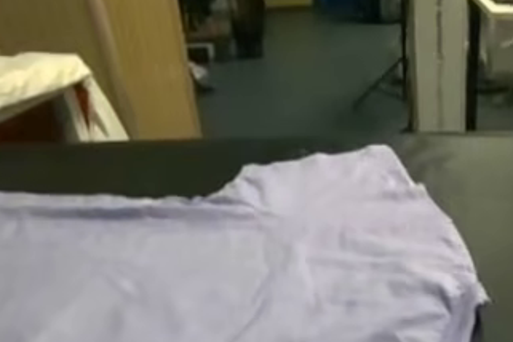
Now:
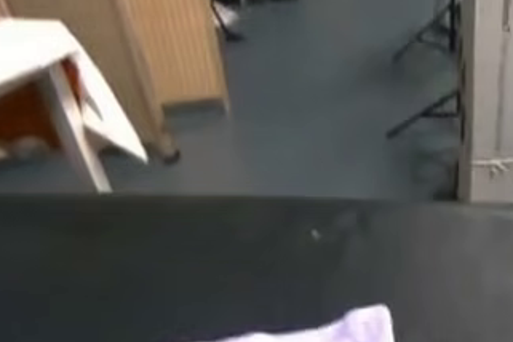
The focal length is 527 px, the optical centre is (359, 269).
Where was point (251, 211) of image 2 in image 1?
[258, 143]
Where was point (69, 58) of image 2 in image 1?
[81, 84]
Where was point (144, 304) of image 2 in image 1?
[196, 183]
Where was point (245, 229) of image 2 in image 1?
[255, 150]
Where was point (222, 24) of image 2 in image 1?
[195, 78]
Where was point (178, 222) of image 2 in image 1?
[208, 150]
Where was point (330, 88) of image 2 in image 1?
[295, 131]
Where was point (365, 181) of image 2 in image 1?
hidden
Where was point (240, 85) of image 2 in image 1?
[212, 130]
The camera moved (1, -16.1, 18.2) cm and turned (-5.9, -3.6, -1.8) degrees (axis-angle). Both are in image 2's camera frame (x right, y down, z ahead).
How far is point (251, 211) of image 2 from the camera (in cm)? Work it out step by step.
Match in image 1: (258, 143)
Lens distortion: small
Corrected for the turn = (258, 143) rotated by (5.9, 3.6, 1.8) degrees = (294, 83)
Parallax in y = 83 - 211 = -128 px
Pixels from centre = 83 - 269 = -186 px
Depth = (focal length * move down - pixels from centre * move ahead) / parallax = (527 * (-16.1) - (-186) * 18.2) / (-128) = (-8484.7 - (-3385.2)) / (-128) = -5099.5 / (-128) = 39.8 cm
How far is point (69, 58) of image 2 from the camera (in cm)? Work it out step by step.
Match in image 1: (81, 84)
Lens distortion: small
Corrected for the turn = (81, 84) rotated by (5.9, 3.6, 1.8) degrees = (118, 19)
Parallax in x = 118 - 69 = 49 px
Pixels from centre = 118 - 359 = -241 px
Depth = (focal length * move right - pixels from centre * move ahead) / parallax = (527 * 1 - (-241) * 18.2) / 49 = (527 - (-4386.2)) / 49 = 4913.2 / 49 = 100.3 cm
